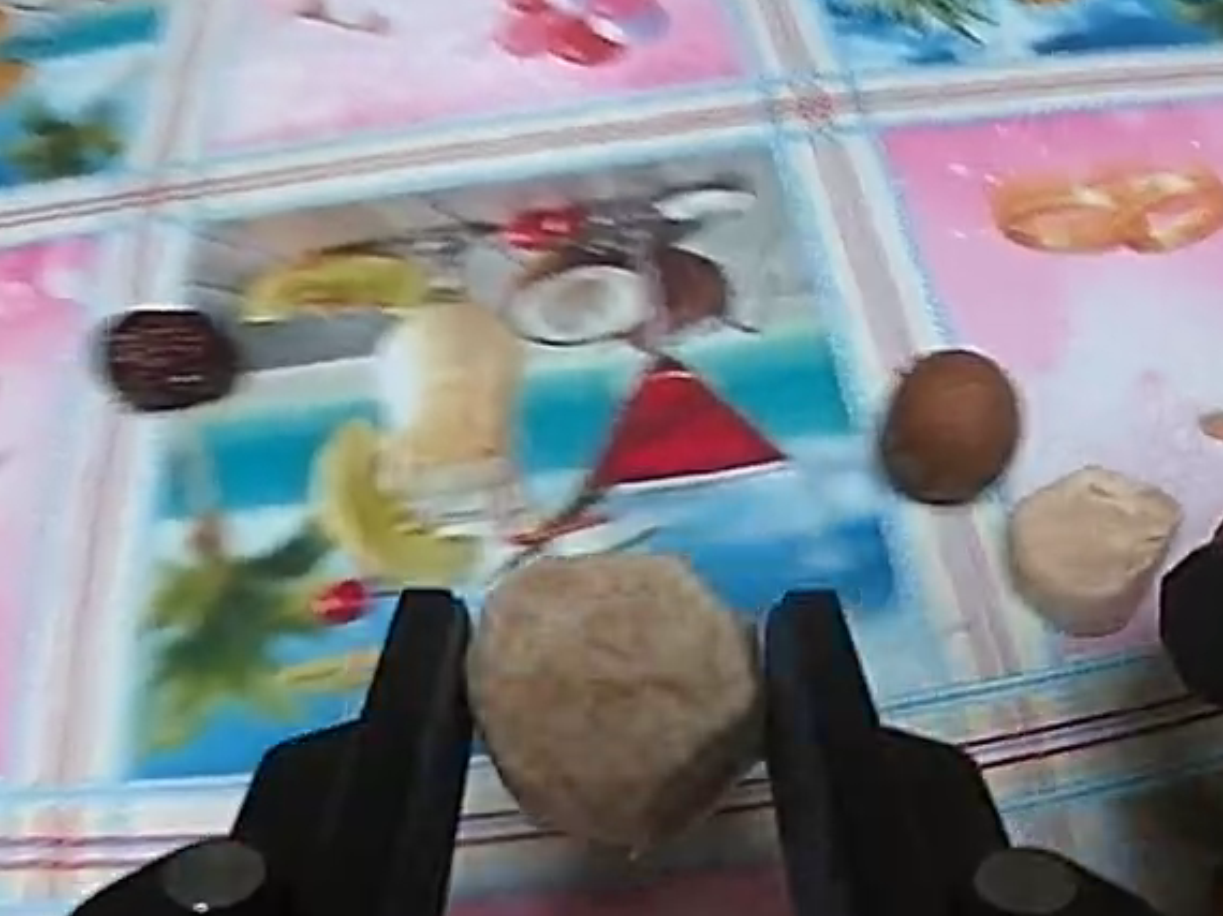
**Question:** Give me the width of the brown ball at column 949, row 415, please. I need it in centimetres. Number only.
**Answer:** 2.1

